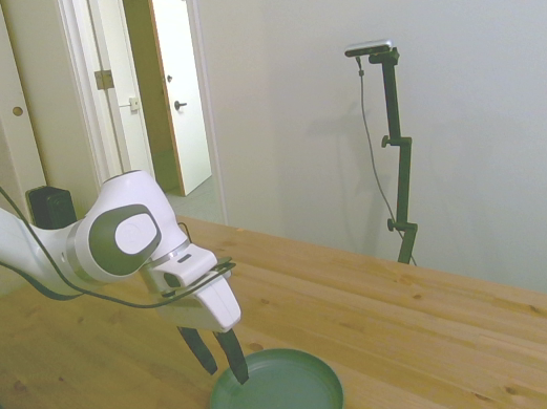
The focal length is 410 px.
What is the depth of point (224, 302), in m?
0.555
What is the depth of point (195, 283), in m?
0.558
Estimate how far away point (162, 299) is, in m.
0.667
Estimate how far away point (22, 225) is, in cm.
54.5
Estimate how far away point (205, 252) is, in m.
0.590
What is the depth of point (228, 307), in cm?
55.6
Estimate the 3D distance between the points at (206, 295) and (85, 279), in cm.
15.5
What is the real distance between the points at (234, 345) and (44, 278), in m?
0.279
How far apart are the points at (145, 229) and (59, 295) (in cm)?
15.5
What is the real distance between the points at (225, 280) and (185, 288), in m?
0.056
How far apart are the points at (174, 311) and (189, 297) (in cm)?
7.3
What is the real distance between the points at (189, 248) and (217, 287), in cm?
8.2
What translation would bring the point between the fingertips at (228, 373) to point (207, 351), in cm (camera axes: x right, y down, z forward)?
-3.5, -2.0, 3.2
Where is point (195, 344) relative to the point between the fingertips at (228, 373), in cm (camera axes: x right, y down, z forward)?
-5.3, -3.6, 2.3
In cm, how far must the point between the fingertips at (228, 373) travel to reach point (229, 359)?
6.8
